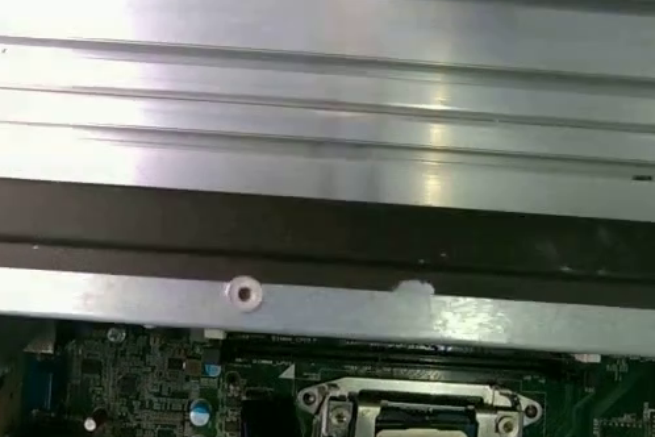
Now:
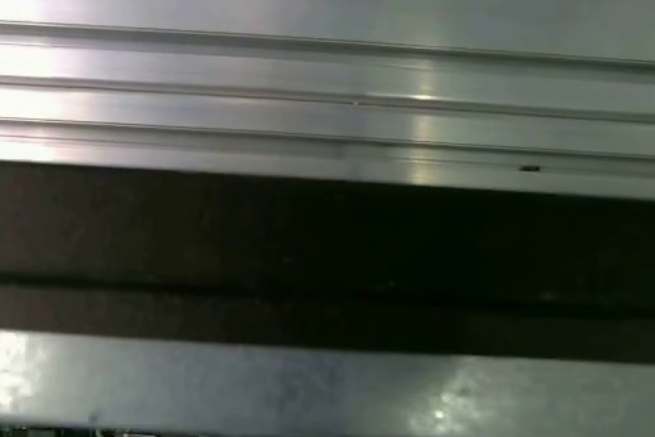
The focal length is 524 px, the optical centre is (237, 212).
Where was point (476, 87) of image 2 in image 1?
[599, 107]
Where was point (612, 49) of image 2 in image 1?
out of view
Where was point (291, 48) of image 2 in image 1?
[441, 71]
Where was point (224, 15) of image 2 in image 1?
[384, 41]
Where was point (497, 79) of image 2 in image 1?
[618, 100]
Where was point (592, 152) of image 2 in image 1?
out of view
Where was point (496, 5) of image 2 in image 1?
[620, 35]
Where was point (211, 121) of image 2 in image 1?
[371, 135]
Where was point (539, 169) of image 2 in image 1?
[651, 178]
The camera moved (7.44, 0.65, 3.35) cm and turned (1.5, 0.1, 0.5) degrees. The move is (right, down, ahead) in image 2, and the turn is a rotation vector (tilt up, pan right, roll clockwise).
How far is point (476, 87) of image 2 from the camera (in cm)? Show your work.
Match in image 1: (599, 107)
Lens distortion: small
With the camera's turn undone = (599, 107) rotated by (-1.5, -0.1, -0.5) degrees = (595, 118)
Shift in x = 595 - 476 = 119 px
Pixels from centre = 595 - 237 = 358 px
Depth = (focal length × move right - pixels from centre × move ahead) / shift = (524 × 7.44 - 358 × 3.35) / 119 = (3898.56 - 1199.3) / 119 = 2699.26 / 119 = 22.7 cm
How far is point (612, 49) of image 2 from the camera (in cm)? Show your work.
Match in image 1: out of view, so can't triangulate
Estimated depth ≈ 22.0 cm
